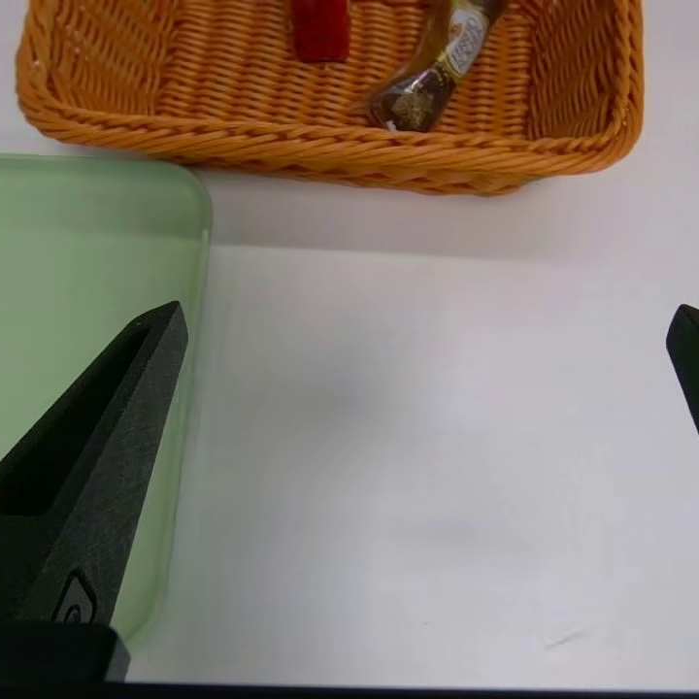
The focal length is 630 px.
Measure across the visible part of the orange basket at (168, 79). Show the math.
Real size ≈ 28.9 cm
Edges: (19, 97), (642, 97)
Size in pixels = 642 - 19 = 623 px
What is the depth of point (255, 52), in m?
0.388
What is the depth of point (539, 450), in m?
0.333
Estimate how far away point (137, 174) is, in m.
0.370
